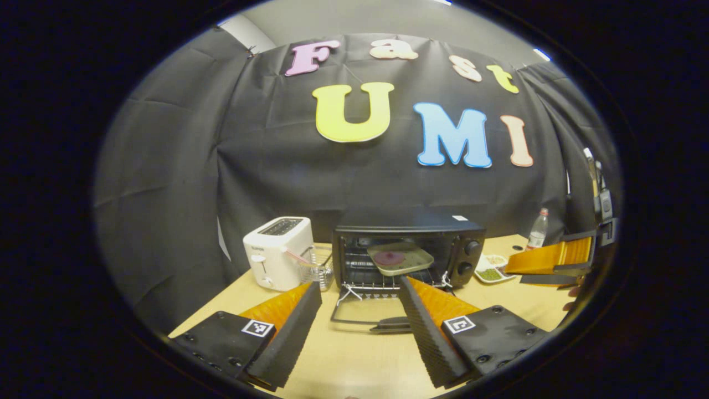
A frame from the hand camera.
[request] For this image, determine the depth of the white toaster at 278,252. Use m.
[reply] 0.377 meters.
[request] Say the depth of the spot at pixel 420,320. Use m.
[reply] 0.076 meters.
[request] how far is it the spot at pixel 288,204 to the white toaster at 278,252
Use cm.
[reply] 38.1 centimeters.
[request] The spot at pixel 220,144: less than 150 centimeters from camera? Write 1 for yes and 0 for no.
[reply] 1
